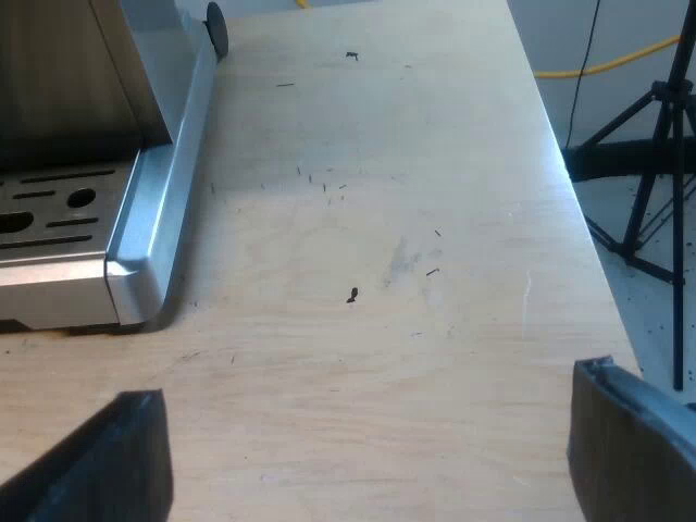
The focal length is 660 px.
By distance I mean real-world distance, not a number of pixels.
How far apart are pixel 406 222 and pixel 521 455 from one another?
0.192m

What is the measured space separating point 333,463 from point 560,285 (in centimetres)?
18.5

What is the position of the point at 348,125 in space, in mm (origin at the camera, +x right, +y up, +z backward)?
(-8, 125, -565)

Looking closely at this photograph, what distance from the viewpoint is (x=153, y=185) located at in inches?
17.72

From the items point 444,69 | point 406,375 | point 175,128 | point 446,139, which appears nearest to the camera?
point 406,375

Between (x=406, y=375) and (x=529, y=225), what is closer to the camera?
(x=406, y=375)

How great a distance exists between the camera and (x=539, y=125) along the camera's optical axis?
0.541m

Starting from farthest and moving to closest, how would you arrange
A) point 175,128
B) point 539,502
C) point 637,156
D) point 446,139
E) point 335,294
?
point 637,156 > point 446,139 > point 175,128 > point 335,294 > point 539,502

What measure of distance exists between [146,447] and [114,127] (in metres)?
0.416

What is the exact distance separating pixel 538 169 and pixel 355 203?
0.142m

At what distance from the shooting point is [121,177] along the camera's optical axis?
0.453 meters

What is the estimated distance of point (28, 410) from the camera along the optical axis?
1.319ft

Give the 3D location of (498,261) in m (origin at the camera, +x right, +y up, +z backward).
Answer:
(0.094, 0.008, -0.446)

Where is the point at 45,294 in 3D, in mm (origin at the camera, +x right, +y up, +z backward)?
(-190, -13, -407)

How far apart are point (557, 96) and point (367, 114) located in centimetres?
84.9

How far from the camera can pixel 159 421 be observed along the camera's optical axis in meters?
0.101

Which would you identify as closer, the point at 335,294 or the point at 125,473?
the point at 125,473

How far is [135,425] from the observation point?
0.093 meters

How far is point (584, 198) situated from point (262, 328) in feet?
4.360

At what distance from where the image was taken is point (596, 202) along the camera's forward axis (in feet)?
5.186

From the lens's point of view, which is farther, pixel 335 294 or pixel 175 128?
pixel 175 128

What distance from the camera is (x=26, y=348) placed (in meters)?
0.434

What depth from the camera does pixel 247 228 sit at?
0.491 m
